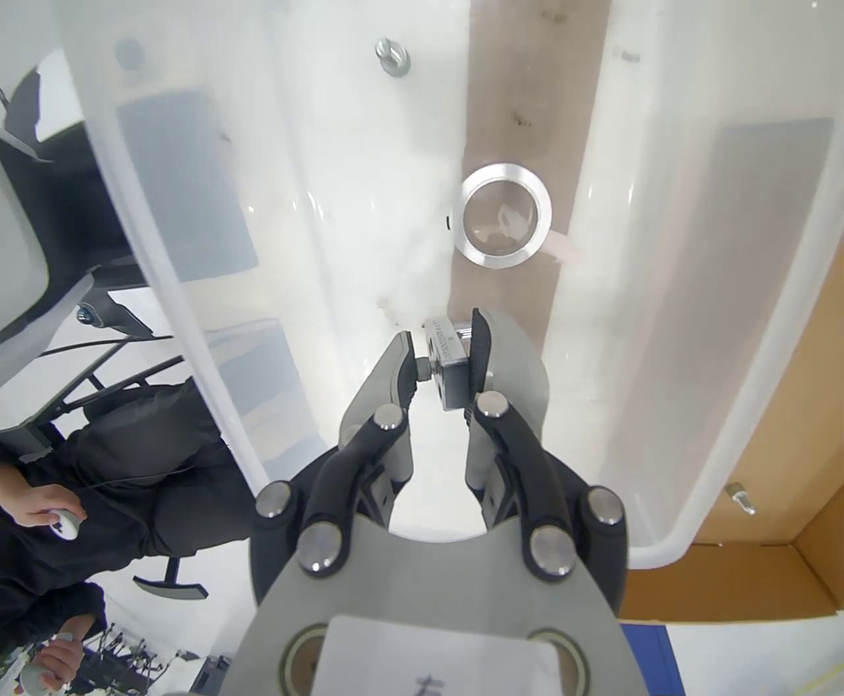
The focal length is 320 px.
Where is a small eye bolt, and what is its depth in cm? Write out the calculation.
Position in the image: (392, 57)
Edge pixels: (385, 38), (402, 76)
Size in the image = √((402 - 385)² + (76 - 38)²) = 42 px
True size ≈ 1.8 cm
Distance from the camera = focal length × true size / size in the image = 320 × 1.8 / 42 = 13.7 cm
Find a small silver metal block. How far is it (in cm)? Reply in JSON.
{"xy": [451, 374], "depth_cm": 11.8}
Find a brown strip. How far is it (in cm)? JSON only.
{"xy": [528, 99], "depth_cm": 13.9}
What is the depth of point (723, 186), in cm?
14.1
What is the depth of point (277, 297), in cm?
19.8
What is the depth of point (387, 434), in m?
0.083
